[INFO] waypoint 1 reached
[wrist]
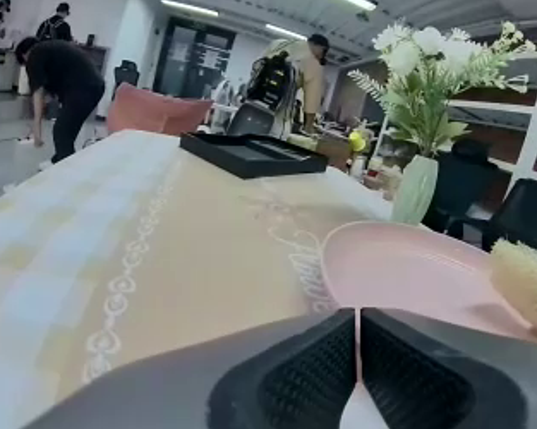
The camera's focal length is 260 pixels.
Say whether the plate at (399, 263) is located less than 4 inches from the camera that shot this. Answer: no
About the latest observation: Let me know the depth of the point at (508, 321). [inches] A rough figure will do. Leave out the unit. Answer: 7
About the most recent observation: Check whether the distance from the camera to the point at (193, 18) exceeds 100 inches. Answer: yes
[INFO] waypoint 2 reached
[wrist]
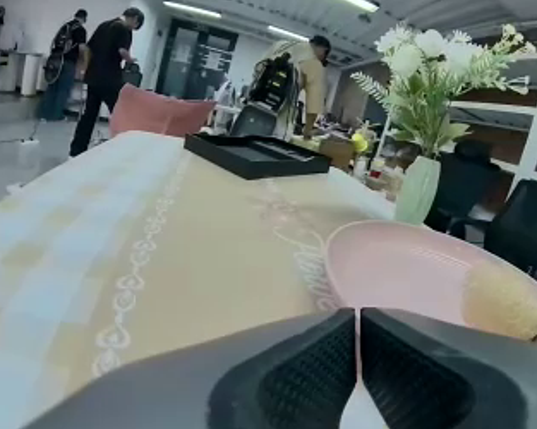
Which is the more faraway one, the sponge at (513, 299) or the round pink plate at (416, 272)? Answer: round pink plate
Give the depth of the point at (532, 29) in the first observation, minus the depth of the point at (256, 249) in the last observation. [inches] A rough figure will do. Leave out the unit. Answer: 38
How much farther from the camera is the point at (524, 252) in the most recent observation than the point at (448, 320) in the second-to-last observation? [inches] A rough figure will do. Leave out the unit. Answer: 27
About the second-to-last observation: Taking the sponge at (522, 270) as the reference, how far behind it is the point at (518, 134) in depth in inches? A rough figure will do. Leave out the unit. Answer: 53
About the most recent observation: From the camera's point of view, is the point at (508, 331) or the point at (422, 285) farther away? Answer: point at (422, 285)
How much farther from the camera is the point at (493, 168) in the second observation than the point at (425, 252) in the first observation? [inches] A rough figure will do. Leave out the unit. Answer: 37
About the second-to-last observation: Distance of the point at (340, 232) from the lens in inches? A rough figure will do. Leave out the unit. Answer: 10
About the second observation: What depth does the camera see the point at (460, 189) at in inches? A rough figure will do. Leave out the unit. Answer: 56
